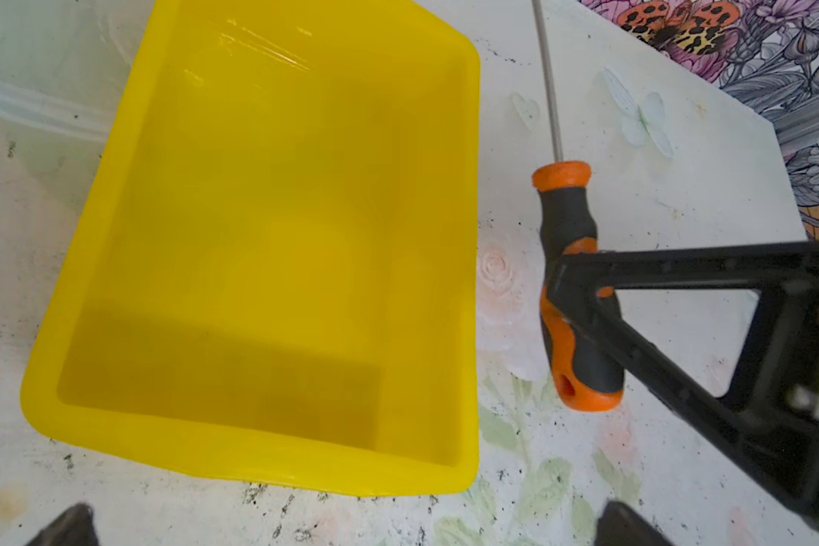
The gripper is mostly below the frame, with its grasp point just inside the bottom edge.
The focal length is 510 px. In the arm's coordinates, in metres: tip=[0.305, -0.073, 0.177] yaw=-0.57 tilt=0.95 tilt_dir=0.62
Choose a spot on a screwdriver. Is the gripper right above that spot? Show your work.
Screwdriver: pixel (568, 212)
Where the gripper would land: (175, 503)
Offset right in the picture ≈ 0.093 m
Offset up in the picture ≈ 0.089 m
Picture right, in the arm's axes = (cos(yaw), sin(yaw)) = (cos(-0.57), sin(-0.57)) = (0.842, -0.540)
Picture up, in the arm's axes = (-sin(yaw), cos(yaw)) = (0.540, 0.842)
Move = offset right · picture right + offset up · picture up = 0.093 · (0.842, -0.540) + 0.089 · (0.540, 0.842) = (0.126, 0.025) m
Goal = tip + move = (0.305, -0.073) + (0.126, 0.025) = (0.431, -0.048) m
Distance to move = √(0.126² + 0.025²) = 0.128 m
Lined up (within 0.02 m)? 0.128 ≥ 0.02, so no
